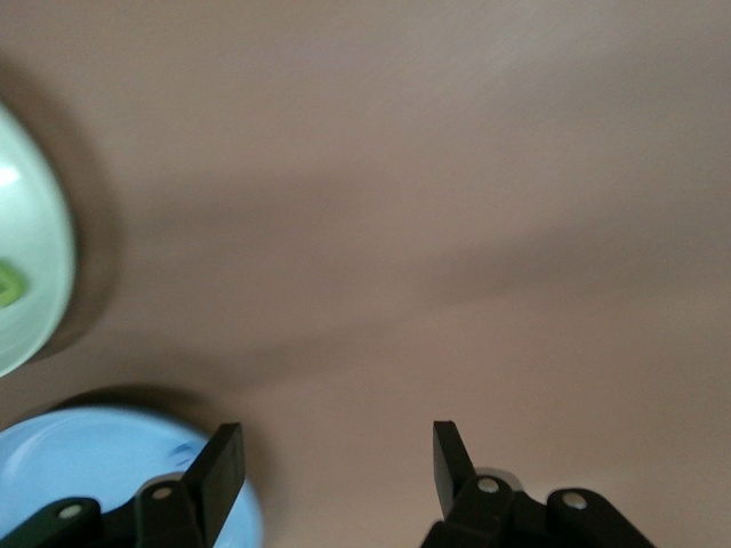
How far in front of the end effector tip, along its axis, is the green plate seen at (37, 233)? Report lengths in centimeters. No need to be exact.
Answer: Approx. 10 centimeters.
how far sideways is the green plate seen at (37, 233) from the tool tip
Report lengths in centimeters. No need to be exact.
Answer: 18 centimeters to the left.
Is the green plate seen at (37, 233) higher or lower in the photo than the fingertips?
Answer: Higher.
